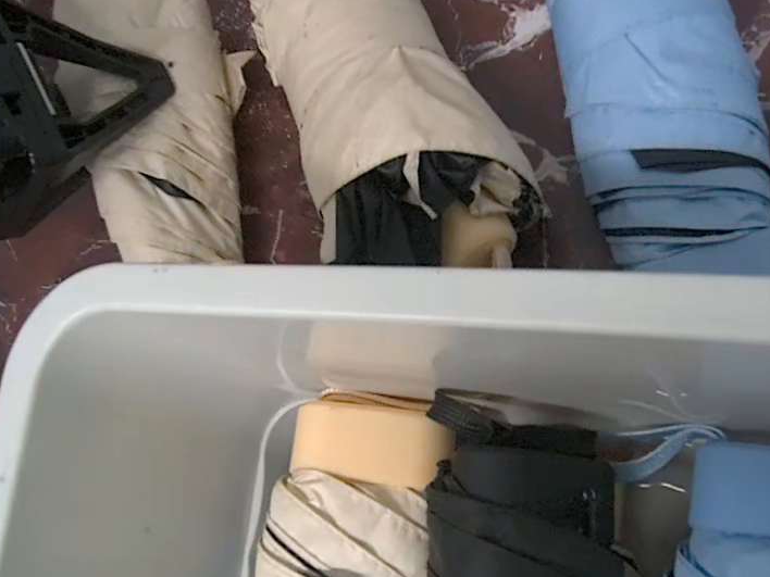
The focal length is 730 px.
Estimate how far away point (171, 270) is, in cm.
17.8
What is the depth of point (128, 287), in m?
0.18
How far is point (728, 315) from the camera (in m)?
0.13
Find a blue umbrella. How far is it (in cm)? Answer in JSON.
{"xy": [661, 83], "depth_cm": 25.4}
